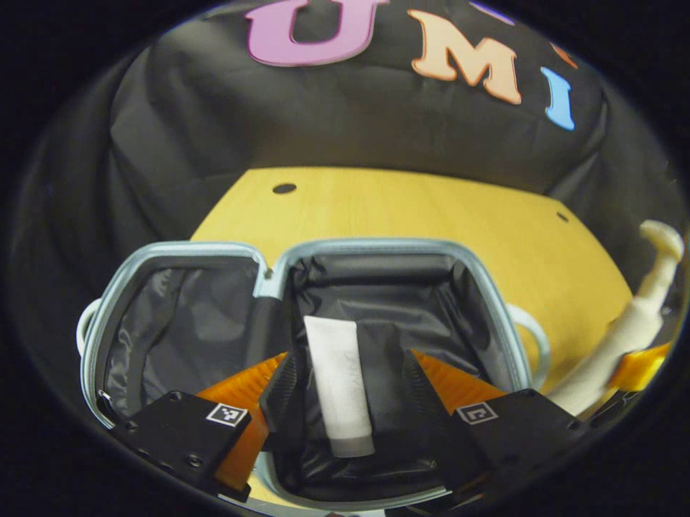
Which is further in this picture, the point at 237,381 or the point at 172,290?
the point at 172,290

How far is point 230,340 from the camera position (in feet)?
0.63

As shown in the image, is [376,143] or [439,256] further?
[376,143]

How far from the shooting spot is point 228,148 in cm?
48.9

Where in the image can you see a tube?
[340, 384]

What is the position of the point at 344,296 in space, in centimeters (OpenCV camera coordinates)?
(0.0, 4.9, 26.0)

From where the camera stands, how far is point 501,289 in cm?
30.7

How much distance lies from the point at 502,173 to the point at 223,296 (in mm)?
781

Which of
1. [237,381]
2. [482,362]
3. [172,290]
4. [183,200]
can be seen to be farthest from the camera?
[183,200]

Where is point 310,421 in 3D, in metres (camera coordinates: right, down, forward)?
(-0.031, 0.160, 0.150)

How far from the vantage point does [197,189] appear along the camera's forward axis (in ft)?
1.81

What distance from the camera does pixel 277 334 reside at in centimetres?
17.6

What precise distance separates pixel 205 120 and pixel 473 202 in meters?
0.73

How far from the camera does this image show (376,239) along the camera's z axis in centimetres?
25.5

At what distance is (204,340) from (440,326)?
0.26 metres

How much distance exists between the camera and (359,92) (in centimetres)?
38.8

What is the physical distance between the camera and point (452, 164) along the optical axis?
0.55 m

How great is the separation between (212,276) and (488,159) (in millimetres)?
727
